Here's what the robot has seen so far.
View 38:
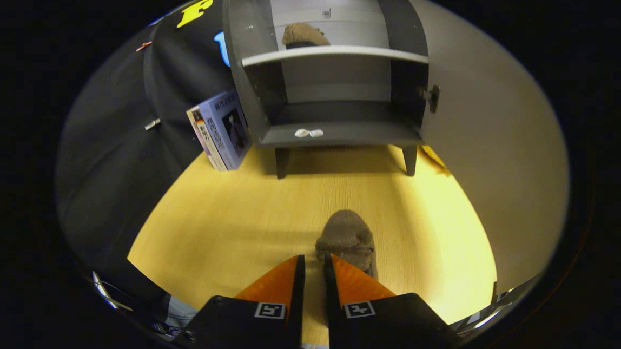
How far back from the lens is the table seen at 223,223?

33.6 cm

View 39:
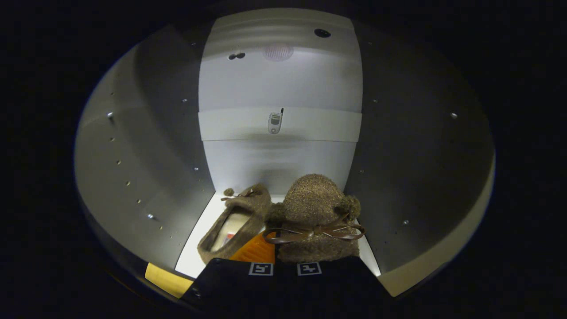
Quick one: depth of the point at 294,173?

32.8 cm

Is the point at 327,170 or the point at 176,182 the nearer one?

The point at 176,182

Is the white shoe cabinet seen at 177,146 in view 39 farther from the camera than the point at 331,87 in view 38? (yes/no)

No

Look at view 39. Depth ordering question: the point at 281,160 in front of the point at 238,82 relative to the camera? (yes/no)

No

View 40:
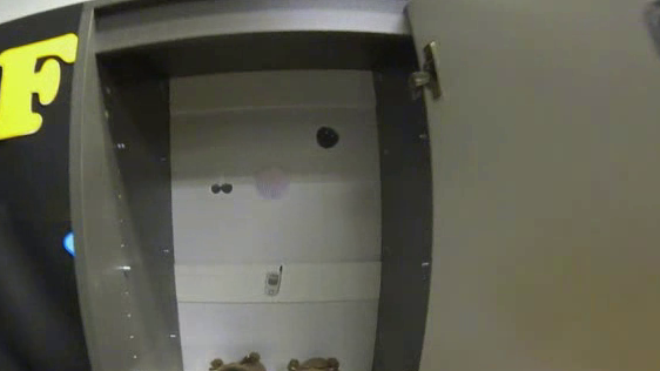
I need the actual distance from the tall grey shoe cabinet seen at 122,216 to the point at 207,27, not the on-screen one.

26.3 cm

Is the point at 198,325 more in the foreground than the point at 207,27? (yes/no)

No

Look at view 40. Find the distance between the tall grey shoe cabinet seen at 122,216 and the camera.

40.0 cm

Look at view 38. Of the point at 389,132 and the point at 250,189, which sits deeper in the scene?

The point at 250,189

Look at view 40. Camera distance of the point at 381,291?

60.5 cm

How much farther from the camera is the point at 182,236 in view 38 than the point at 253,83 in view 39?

8.1 cm

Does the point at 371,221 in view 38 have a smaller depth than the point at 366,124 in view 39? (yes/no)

No

